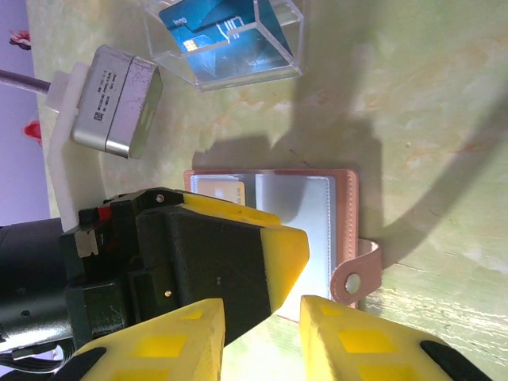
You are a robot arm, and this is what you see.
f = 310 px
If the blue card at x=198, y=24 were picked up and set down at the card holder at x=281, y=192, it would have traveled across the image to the right.
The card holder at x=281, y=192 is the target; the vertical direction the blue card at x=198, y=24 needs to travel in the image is down.
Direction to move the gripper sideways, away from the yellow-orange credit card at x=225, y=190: right.
